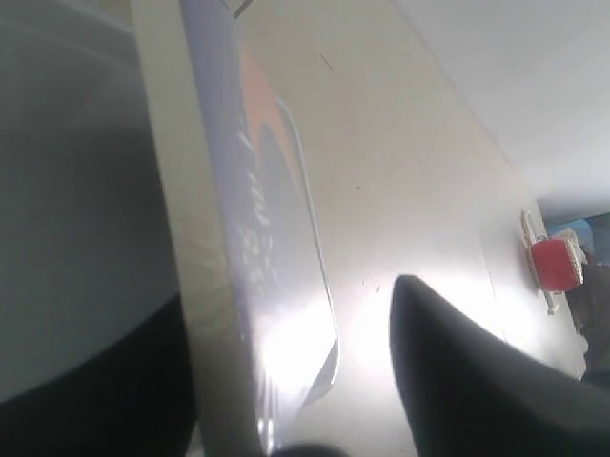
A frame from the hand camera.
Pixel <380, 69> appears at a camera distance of 577 millimetres.
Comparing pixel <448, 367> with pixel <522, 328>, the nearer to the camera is pixel <448, 367>.
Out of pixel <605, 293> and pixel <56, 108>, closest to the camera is pixel <56, 108>.
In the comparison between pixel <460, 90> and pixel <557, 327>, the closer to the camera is pixel <460, 90>.
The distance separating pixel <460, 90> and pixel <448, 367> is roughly 1011 millimetres.
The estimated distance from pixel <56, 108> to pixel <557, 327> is 1428 millimetres.
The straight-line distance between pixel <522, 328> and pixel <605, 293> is 1448 millimetres.
